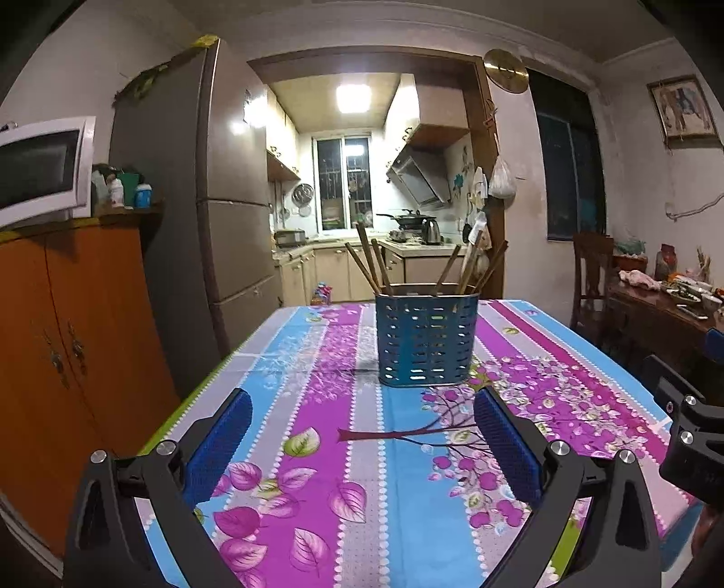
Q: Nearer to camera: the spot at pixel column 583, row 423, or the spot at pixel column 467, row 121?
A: The spot at pixel column 583, row 423.
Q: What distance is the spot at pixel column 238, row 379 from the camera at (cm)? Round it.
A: 45 centimeters.
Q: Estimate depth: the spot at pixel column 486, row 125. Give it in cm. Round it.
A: 132 centimeters.
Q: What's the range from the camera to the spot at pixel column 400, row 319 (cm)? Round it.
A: 38 centimeters.
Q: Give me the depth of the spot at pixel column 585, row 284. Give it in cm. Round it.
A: 154 centimeters.
